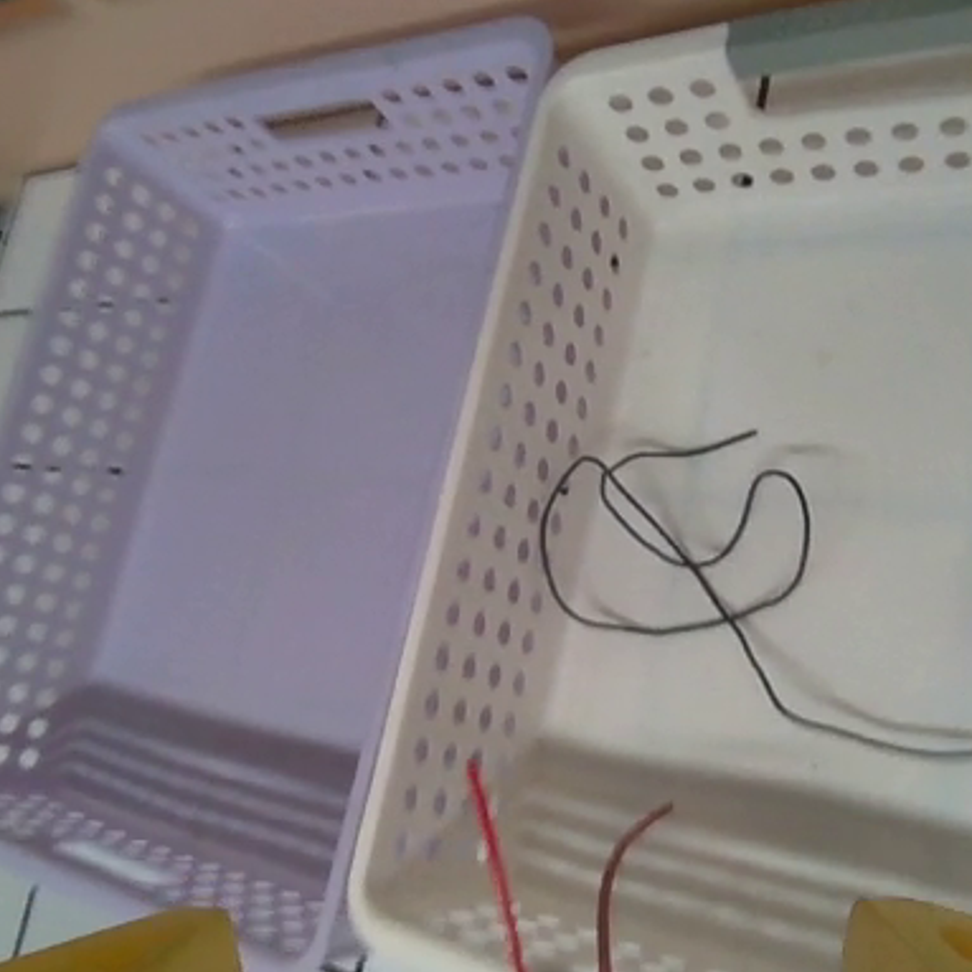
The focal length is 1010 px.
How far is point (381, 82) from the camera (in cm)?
39.3
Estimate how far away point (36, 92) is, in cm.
55.9
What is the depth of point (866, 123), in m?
0.321
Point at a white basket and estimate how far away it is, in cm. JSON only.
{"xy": [544, 298], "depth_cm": 34.5}
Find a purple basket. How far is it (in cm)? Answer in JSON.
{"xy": [214, 425], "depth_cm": 50.1}
